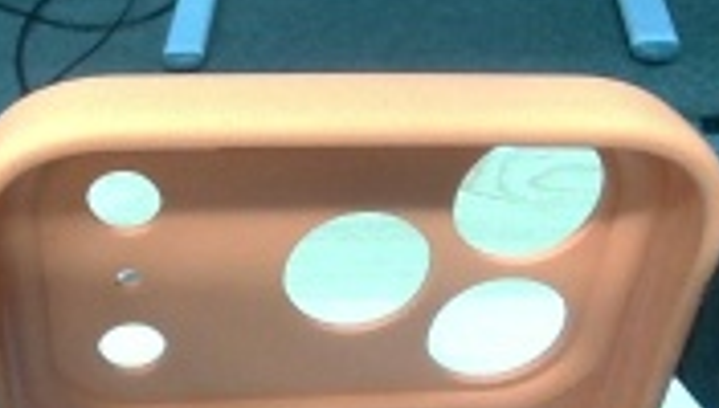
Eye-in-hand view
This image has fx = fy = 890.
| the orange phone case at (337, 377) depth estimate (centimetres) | 10 |
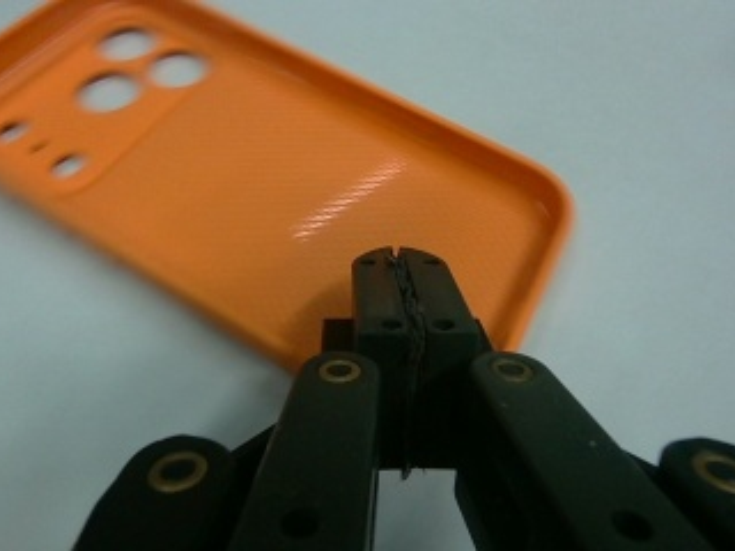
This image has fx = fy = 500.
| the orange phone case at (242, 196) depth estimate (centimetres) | 13 |
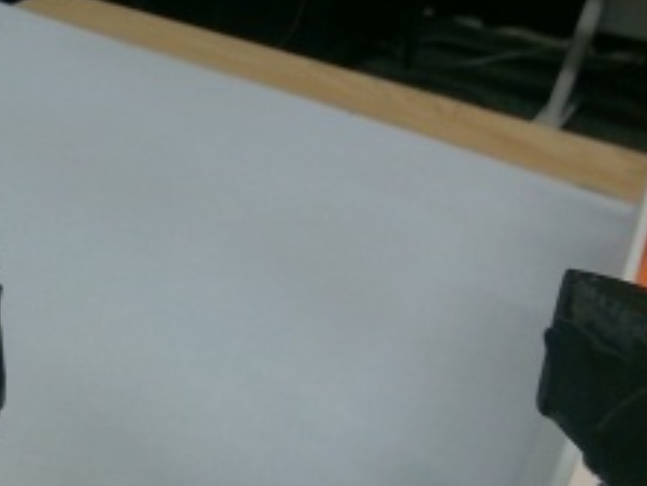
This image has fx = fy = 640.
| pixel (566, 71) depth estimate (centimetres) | 167 |
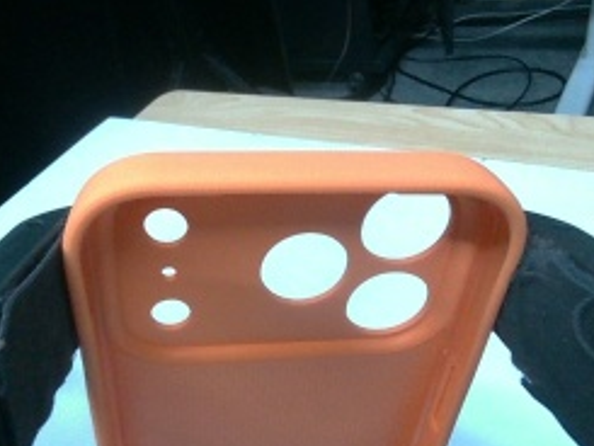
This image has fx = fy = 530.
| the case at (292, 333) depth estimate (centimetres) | 10 |
